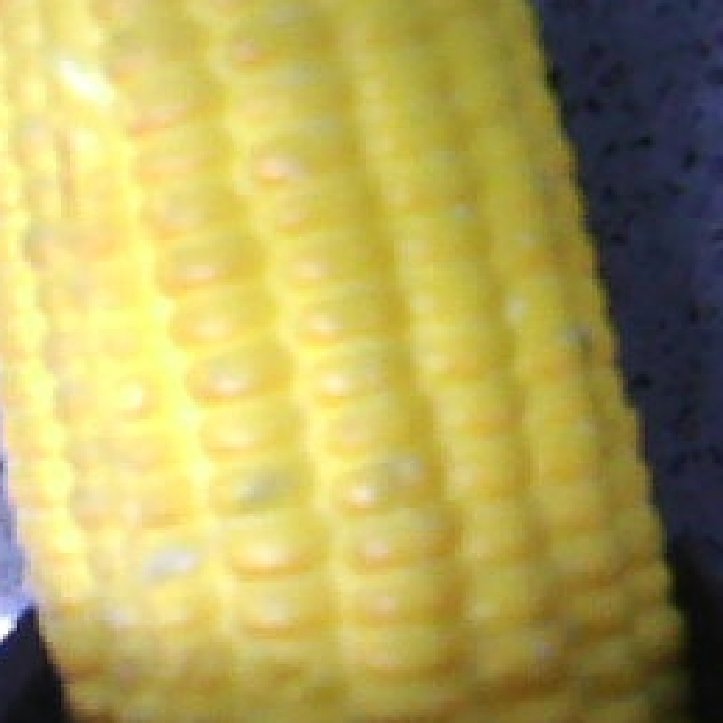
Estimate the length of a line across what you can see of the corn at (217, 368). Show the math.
Real size ≈ 4.2 cm
Edge pixels: (1, 412), (600, 292)
Size in pixels = √((600 − 1)² + (412 − 292)²) = 611 px
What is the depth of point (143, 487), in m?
0.086
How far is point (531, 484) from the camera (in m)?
0.087
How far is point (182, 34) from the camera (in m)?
0.085
